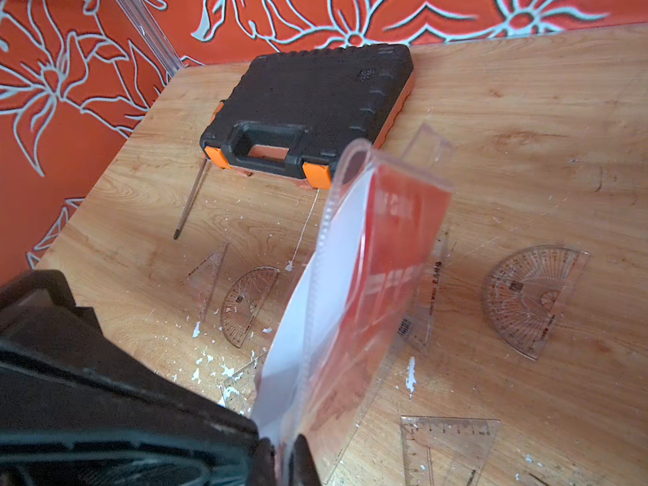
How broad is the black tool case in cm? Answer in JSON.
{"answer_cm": 27.6}
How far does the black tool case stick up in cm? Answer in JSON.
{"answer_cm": 5.9}
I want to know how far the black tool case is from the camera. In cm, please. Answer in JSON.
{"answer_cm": 41.7}
